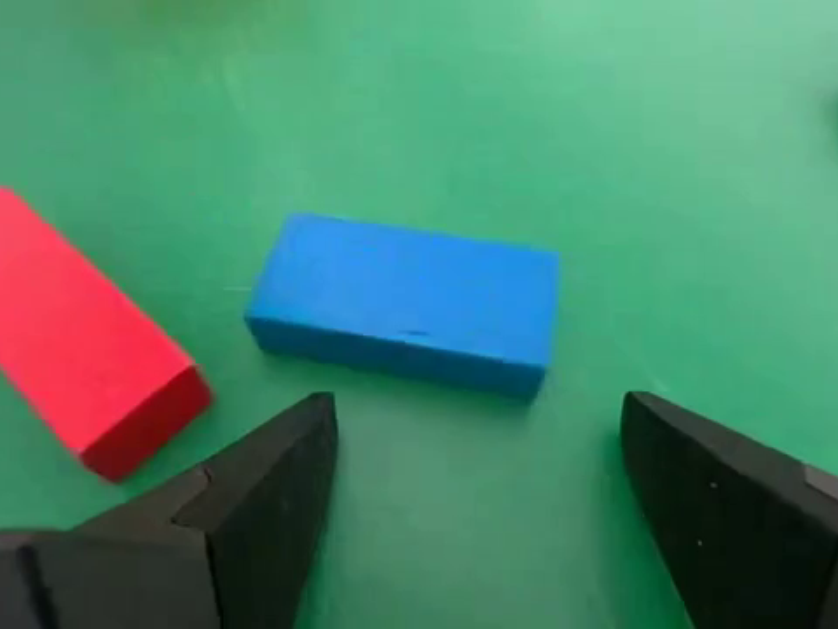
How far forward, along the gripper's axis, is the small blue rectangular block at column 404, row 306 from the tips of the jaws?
Estimated 9 mm.

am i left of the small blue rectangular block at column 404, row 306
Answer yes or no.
No.

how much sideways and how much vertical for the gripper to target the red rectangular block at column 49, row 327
Adjust 82 mm left and 16 mm up.

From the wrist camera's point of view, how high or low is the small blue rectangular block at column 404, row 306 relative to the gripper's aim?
Offset is 19 mm up.

